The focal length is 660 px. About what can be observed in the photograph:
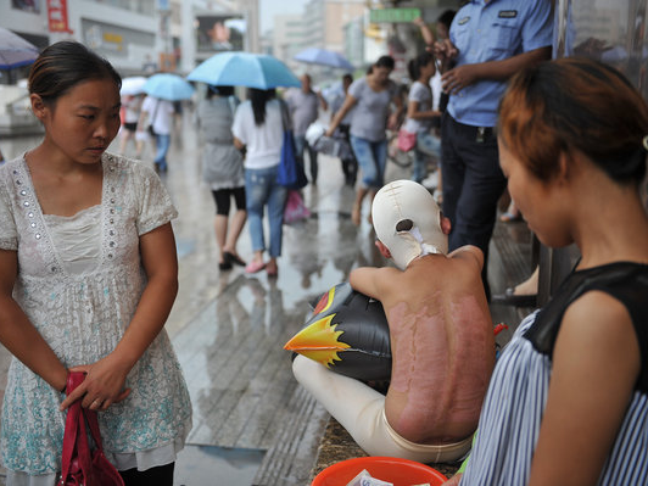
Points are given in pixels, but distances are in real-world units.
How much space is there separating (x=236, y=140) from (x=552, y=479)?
5586 millimetres

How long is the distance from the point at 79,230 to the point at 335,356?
38.9 inches

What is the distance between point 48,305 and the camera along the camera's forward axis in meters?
1.95

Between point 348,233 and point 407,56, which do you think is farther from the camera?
point 407,56

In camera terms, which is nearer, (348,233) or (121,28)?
(348,233)

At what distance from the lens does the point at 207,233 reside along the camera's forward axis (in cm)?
878

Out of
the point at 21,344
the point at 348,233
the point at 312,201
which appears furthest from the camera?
the point at 312,201

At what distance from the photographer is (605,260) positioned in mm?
1194

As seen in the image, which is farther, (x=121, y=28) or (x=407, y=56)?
(x=121, y=28)

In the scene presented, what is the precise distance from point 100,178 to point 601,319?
1.53 m

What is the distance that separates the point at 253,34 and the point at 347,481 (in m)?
12.6

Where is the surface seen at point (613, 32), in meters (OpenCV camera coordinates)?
(1.10, -0.80, 2.51)

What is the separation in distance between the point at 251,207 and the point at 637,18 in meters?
4.72

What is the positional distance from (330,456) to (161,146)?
12.9 m

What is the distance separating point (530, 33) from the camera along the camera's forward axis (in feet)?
11.5

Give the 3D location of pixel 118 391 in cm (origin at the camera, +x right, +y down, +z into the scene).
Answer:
(-61, 45, 196)

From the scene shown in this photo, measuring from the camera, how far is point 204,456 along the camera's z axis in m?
3.46

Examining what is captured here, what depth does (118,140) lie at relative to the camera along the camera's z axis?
74.9ft

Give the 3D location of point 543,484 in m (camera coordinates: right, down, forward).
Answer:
(0.41, 0.45, 1.21)

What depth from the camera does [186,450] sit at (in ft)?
11.5

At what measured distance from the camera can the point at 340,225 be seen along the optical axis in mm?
9118

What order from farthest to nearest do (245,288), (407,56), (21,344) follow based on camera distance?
(407,56) → (245,288) → (21,344)

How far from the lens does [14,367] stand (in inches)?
78.9
